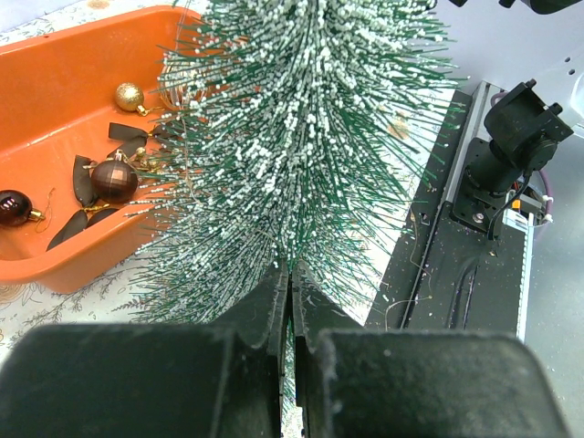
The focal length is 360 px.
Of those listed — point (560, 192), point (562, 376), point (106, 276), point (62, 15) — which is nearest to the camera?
point (562, 376)

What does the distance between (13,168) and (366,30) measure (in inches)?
18.65

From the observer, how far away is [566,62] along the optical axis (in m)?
0.398

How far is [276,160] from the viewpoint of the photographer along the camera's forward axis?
0.378ft

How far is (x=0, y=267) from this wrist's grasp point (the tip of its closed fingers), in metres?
0.228

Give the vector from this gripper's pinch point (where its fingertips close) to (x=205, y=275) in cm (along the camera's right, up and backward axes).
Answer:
(-3.6, -0.4, -0.5)

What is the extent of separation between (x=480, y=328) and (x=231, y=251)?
1.200ft

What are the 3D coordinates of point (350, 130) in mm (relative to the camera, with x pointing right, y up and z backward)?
(18, 29, -112)

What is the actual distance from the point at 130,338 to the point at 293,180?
8.9 cm

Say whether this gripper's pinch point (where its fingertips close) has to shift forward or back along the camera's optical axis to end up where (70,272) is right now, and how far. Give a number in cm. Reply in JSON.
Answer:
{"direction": "forward", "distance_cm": 15.3}

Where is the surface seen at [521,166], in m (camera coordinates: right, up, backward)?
(0.294, 0.072, -0.454)

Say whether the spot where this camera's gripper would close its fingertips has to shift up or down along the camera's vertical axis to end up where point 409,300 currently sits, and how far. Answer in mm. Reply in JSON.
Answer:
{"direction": "down", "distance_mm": 72}

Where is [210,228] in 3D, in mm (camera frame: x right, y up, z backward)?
(-33, -2, -144)

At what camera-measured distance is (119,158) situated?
0.419 m

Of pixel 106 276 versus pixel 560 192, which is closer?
pixel 106 276

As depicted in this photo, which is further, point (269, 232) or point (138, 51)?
point (138, 51)

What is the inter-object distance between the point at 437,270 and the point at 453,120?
1.119ft

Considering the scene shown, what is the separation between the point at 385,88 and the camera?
108 millimetres

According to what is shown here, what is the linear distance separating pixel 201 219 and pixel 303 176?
51mm

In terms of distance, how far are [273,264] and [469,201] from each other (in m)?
0.453

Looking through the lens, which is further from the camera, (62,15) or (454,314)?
(62,15)

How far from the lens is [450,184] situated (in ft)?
1.753

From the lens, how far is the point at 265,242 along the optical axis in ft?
0.452

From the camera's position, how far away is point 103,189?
1.260 feet

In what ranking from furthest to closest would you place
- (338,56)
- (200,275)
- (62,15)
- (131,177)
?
(62,15) → (131,177) → (200,275) → (338,56)

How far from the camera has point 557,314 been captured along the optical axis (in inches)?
16.85

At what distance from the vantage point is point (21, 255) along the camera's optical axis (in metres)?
0.354
